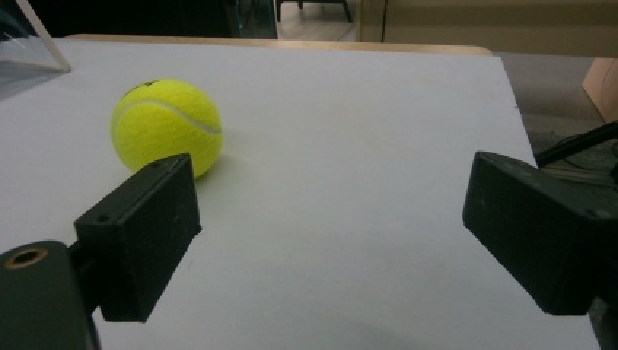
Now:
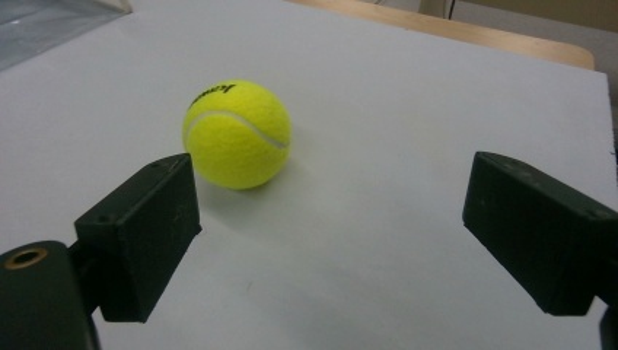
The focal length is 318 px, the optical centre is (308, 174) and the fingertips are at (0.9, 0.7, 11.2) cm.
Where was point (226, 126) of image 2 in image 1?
[150, 111]
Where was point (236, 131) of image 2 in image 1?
[161, 115]
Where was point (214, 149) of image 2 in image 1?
[141, 135]
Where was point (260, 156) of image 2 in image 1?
[188, 138]
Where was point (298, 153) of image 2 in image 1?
[236, 149]
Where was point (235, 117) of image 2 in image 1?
[159, 103]
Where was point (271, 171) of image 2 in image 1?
[205, 157]
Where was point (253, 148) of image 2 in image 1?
[180, 130]
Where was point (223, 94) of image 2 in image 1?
[146, 87]
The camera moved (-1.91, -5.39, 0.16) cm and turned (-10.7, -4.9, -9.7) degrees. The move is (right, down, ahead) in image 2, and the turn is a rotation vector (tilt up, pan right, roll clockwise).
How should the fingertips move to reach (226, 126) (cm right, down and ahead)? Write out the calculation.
Match in image 1: (150, 111)
Lens distortion: small
Corrected for the turn = (150, 111) rotated by (10.7, 4.9, 9.7) degrees = (192, 25)
Disparity in y = 25 − 126 = -101 px
Pixels from centre = 25 − 174 = -149 px
Depth = (focal length × move down − pixels from centre × move ahead) / disparity = (318 × (-5.39) − (-149) × 0.16) / (-101) = (-1714.02 − (-23.84)) / (-101) = -1690.18 / (-101) = 16.7 cm
Right of the camera = (x − centre x) × depth / focal length = (226 − 308) × 16.7 / 318 = -4.3 cm
Down from the camera = (y − centre y) × depth / focal length = (126 − 174) × 16.7 / 318 = -2.5 cm
Offset = (right, down, depth) − fingertips = (-4.3, -2.5, 16.7) − (0.9, 0.7, 11.2) = (-5.2, -3.2, 5.5) cm
Between the fingers? no
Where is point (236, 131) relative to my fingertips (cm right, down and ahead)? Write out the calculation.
Match in image 1: (161, 115)
Lens distortion: small
Corrected for the turn = (161, 115) rotated by (10.7, 4.9, 9.7) degrees = (202, 31)
Disparity in y = 31 − 131 = -100 px
Pixels from centre = 31 − 174 = -143 px
Depth = (focal length × move down − pixels from centre × move ahead) / disparity = (318 × (-5.39) − (-143) × 0.16) / (-100) = (-1714.02 − (-22.88)) / (-100) = -1691.14 / (-100) = 16.9 cm
Right of the camera = (x − centre x) × depth / focal length = (236 − 308) × 16.9 / 318 = -3.8 cm
Down from the camera = (y − centre y) × depth / focal length = (131 − 174) × 16.9 / 318 = -2.3 cm
Offset = (right, down, depth) − fingertips = (-3.8, -2.3, 16.9) − (0.9, 0.7, 11.2) = (-4.7, -3.0, 5.7) cm
Between the fingers? no
